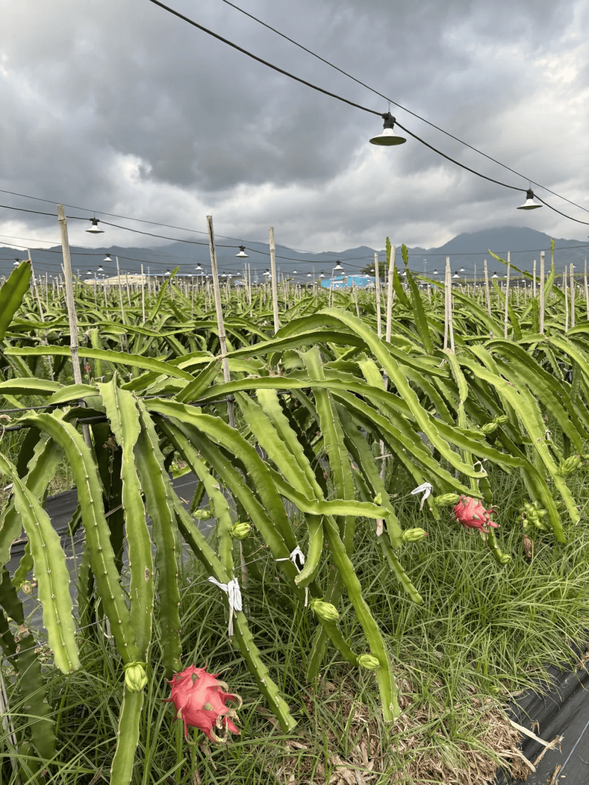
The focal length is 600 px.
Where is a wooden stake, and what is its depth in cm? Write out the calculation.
Pixel: (71, 308)
Edge pixels: (60, 204), (90, 447)
Apparent size = √((90 - 60)² + (447 - 204)²) = 245 px
True size ≈ 95.0 cm
Distance from the camera = focal length × true size / apparent size = 600 × 95.0 / 245 = 232.7 cm
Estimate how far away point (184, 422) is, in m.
2.29
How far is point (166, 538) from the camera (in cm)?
198.5
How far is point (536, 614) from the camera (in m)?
3.42
